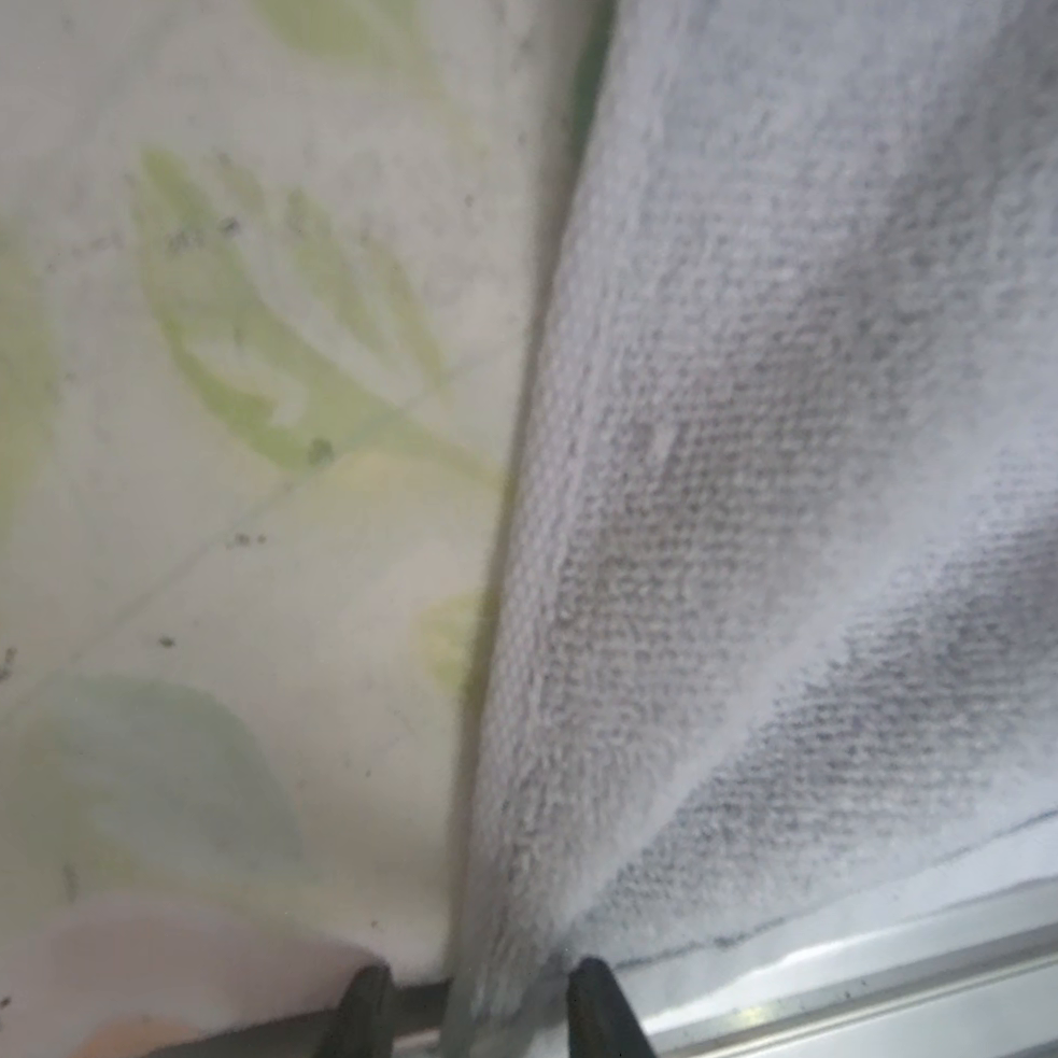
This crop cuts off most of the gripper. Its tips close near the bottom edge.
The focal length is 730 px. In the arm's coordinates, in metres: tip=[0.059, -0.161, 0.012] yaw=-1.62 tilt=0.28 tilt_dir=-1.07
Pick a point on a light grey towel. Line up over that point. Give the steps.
Light grey towel: at (1029, 482)
Going straight down, the gripper lands at: (472, 998)
Offset right in the image ≈ 0.068 m
Offset up in the image ≈ 0.062 m
Image right, in the arm's axes = (cos(yaw), sin(yaw)) = (cos(-1.62), sin(-1.62)) = (-0.049, -0.999)
Image up, in the arm's axes = (-sin(yaw), cos(yaw)) = (0.999, -0.049)
Move = offset right · image right + offset up · image up = 0.068 · (-0.049, -0.999) + 0.062 · (0.999, -0.049) = (0.059, -0.071) m
Target = tip + move = (0.059, -0.161) + (0.059, -0.071) = (0.118, -0.232) m
Distance to move = √(0.059² + (-0.071)²) = 0.092 m
Lined up already (within 0.02 m)? 0.092 ≥ 0.02, so no
